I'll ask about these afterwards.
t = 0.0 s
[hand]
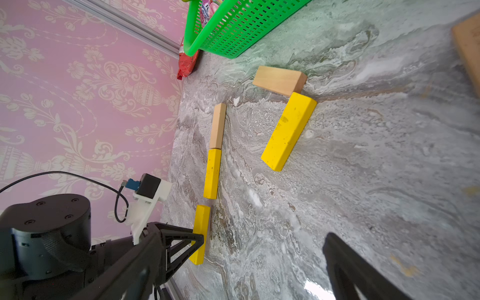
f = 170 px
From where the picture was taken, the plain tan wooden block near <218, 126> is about 0.34 m away.
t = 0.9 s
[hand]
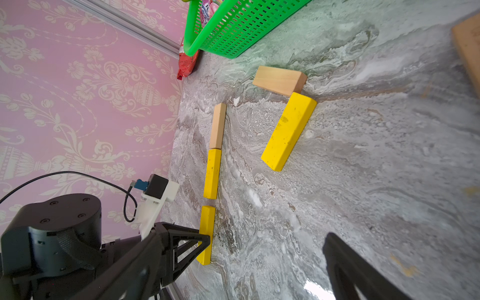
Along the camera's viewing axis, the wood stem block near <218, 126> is 0.34 m out.
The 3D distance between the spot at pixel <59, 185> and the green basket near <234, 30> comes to 0.63 m.
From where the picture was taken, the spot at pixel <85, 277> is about 0.20 m away.
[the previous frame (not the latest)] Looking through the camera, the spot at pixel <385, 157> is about 0.14 m away.
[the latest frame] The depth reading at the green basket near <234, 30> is 0.27 m.
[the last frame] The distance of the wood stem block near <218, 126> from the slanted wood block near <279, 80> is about 0.16 m.
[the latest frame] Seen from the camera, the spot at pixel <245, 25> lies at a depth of 0.26 m.
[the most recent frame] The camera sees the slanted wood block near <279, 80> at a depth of 0.23 m.
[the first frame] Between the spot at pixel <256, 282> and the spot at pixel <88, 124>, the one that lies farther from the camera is the spot at pixel <88, 124>.
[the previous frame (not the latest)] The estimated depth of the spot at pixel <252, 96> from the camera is 0.29 m.
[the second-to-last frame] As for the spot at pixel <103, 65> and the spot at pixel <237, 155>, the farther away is the spot at pixel <103, 65>.
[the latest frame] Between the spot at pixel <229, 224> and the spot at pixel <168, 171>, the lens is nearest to the spot at pixel <229, 224>.
